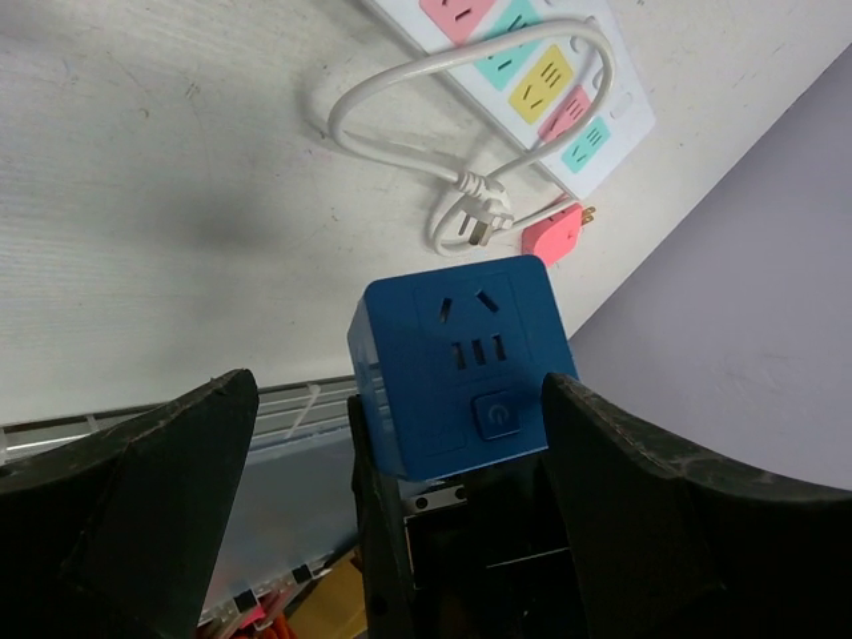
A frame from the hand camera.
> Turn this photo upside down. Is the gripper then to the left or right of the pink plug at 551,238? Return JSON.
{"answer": "right"}
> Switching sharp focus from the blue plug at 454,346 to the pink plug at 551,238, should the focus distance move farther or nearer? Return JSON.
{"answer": "farther"}
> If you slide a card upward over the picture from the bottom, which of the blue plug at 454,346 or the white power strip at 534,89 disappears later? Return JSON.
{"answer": "the white power strip"}
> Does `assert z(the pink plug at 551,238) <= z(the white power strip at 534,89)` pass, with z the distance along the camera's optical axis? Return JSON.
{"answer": "no"}
